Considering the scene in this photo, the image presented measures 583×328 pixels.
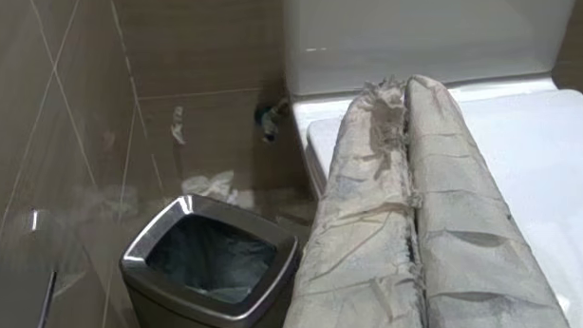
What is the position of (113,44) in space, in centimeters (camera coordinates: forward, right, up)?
(104.3, -29.4, 20.1)

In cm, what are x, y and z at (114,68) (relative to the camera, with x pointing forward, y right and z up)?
(104.5, -29.2, 16.0)

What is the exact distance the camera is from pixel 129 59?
1.147 metres

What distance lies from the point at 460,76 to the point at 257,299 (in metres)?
0.437

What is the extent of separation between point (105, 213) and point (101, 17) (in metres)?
0.311

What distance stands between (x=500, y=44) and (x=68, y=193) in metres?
0.619

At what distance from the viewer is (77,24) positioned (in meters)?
0.839

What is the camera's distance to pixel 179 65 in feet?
3.840

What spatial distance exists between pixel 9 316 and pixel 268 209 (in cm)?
103.9

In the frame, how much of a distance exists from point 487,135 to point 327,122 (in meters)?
0.213

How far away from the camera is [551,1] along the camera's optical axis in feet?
2.725

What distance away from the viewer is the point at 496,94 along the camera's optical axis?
35.35 inches

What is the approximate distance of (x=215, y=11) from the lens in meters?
1.100

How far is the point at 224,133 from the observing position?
1.294 m

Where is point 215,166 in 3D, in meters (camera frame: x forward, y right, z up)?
(1.353, -0.161, -0.005)

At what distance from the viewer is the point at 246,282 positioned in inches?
39.75

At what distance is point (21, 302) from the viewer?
334mm
